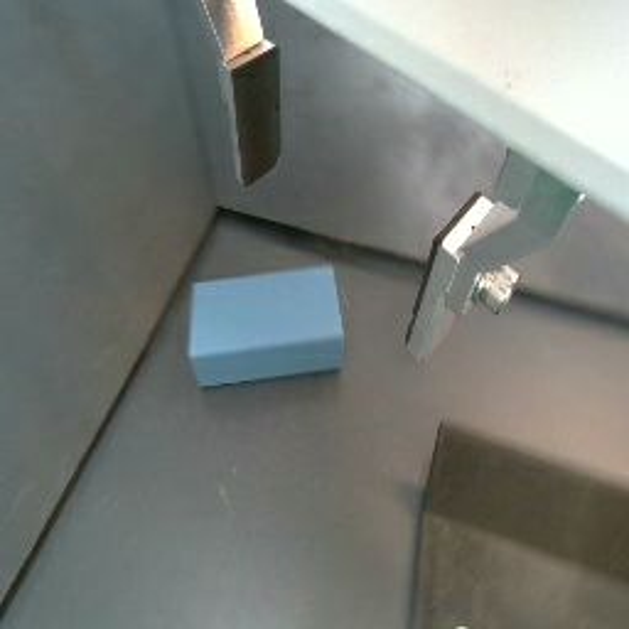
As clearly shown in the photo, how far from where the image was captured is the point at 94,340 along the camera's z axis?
0.254 m

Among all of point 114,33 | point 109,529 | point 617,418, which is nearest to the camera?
point 109,529

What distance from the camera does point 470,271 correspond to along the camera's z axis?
0.113 m

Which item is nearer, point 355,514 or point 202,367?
point 355,514

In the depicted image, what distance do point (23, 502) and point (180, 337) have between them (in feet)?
0.391

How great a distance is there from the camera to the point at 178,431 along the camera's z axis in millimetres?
254

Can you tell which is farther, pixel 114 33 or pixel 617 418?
pixel 114 33

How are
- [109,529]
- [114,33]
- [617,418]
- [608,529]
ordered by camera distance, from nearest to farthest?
[608,529] → [109,529] → [617,418] → [114,33]

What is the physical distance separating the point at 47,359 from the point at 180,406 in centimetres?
8.2

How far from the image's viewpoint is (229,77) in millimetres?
141

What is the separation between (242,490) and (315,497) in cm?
4.5

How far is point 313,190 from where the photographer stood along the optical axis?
1.066ft

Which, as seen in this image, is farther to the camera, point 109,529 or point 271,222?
point 271,222

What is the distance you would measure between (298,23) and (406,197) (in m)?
0.140

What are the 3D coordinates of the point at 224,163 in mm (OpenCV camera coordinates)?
(-73, -103, 341)

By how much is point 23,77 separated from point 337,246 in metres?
0.237

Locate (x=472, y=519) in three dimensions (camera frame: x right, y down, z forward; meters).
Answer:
(0.094, 0.086, 0.215)

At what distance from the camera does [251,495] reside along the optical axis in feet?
0.767

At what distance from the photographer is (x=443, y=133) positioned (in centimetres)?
29.9

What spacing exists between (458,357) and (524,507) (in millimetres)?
90

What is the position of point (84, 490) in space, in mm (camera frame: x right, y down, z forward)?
(-138, 80, 236)

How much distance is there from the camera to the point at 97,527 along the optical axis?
0.226 meters

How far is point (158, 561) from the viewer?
0.711 feet
